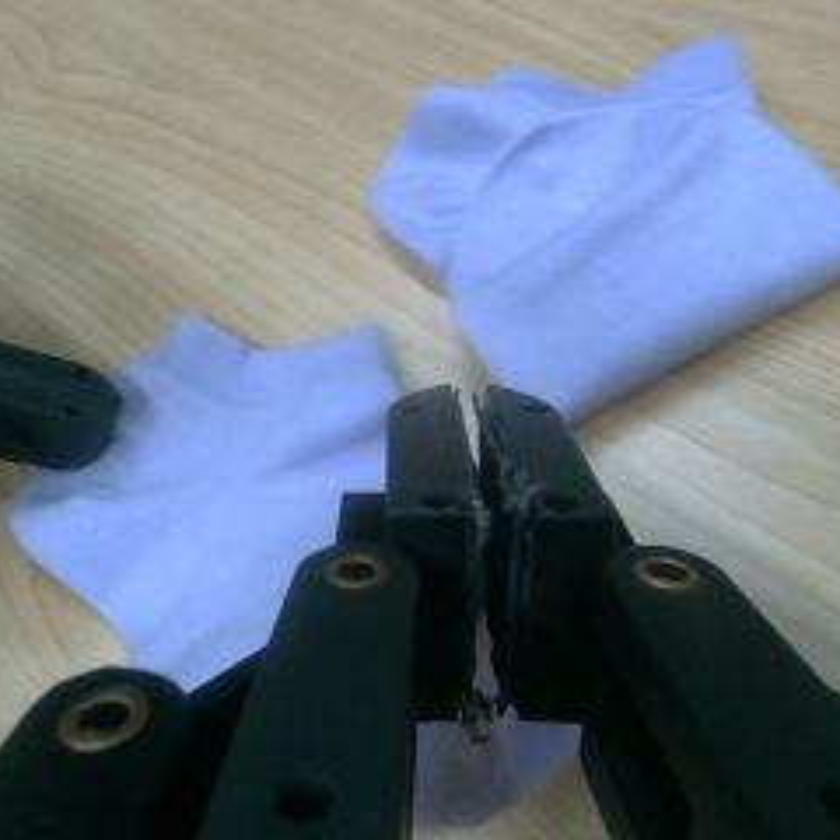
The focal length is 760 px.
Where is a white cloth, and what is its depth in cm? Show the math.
Location: (621, 218)
Edge pixels: (446, 286), (763, 115)
Size in pixels = sqrt((763 - 446)^2 + (286 - 115)^2) = 360 px
Real size ≈ 8.2 cm
Distance from the camera = focal length * real size / size in pixels = 760 * 8.2 / 360 = 17.3 cm
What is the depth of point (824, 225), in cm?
15.8
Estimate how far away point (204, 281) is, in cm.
21.9
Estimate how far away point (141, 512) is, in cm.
18.2
